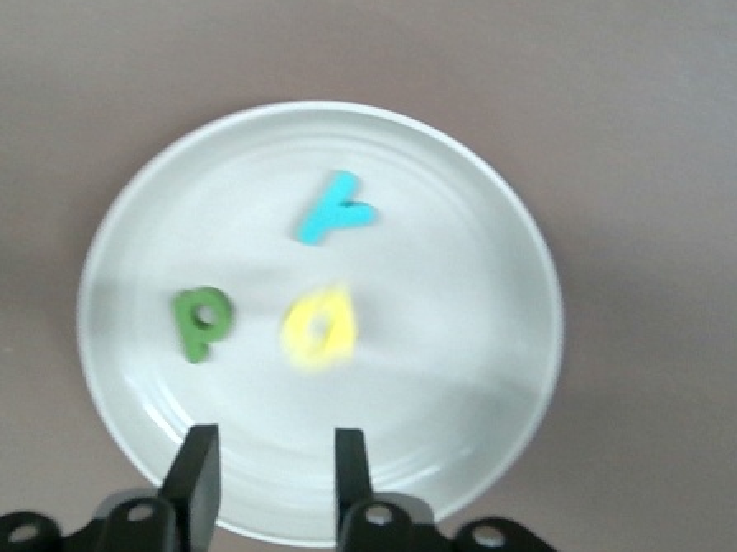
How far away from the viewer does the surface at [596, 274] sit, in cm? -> 28.8 cm
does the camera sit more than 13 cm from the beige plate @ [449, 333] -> yep
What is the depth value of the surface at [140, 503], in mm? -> 120 mm
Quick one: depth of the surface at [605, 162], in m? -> 0.273 m
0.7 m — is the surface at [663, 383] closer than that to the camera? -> yep
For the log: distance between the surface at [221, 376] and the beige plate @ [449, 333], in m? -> 0.104 m
